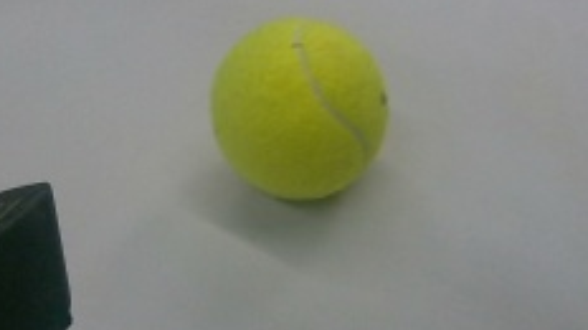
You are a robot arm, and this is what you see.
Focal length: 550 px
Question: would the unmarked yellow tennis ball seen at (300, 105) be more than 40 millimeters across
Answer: yes

